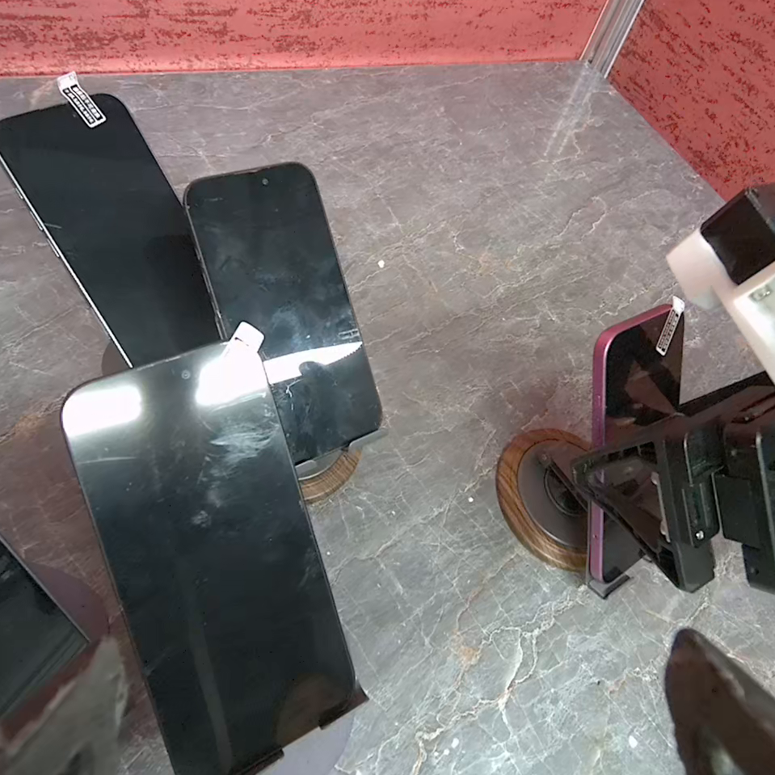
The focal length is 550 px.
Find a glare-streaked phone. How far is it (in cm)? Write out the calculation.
Position in the image: (258, 212)
Edge pixels: (221, 330), (347, 292)
Span in the image = √((347 − 221)² + (330 − 292)²) = 132 px
True span ≈ 6.9 cm
Depth = focal length × true span ÷ span in the image = 550 × 6.9 ÷ 132 = 28.8 cm
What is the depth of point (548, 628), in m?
0.323
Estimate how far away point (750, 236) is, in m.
0.219
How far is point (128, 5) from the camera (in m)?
0.520
